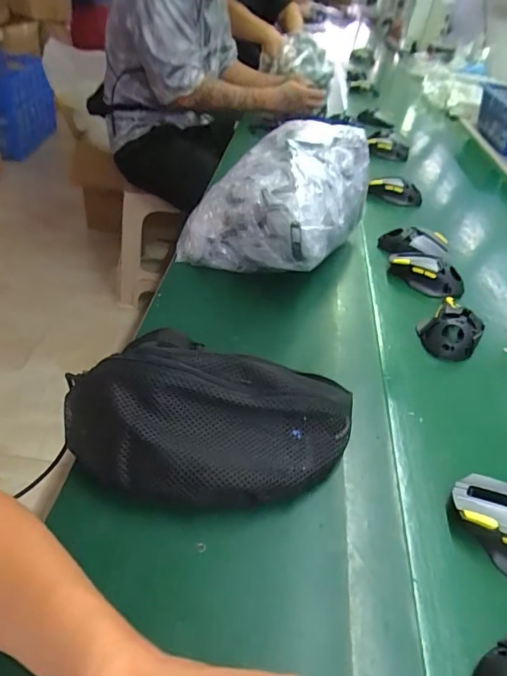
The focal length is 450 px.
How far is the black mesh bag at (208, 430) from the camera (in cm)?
41.0
